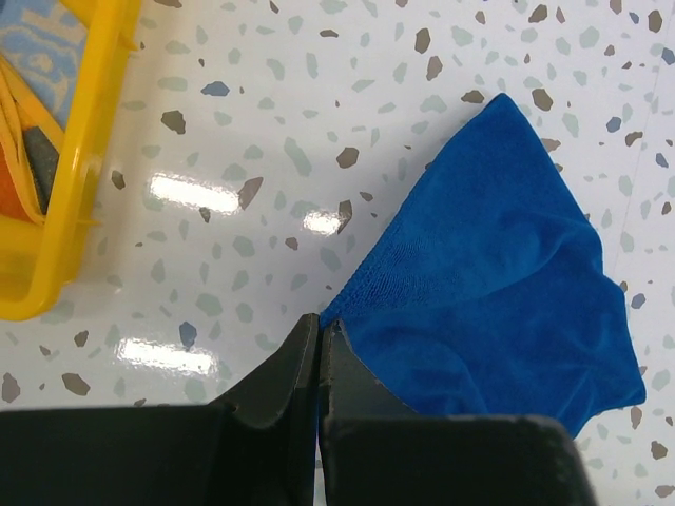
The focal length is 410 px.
Query: How far is point (x=286, y=61) located from point (x=300, y=275)? I need it in centimetres. Use a full sentence.
Result: Point (x=286, y=61) and point (x=300, y=275) sit about 16.3 centimetres from each other.
Query: How far is point (x=485, y=151) located from point (x=224, y=267)? I need it in centimetres. Use a full sentence.
Result: Point (x=485, y=151) and point (x=224, y=267) sit about 21.7 centimetres from each other.
Query: How far is point (x=413, y=83) located from point (x=483, y=335)? I need it in centimetres. Use a full sentence.
Result: Point (x=413, y=83) and point (x=483, y=335) sit about 20.9 centimetres from each other.
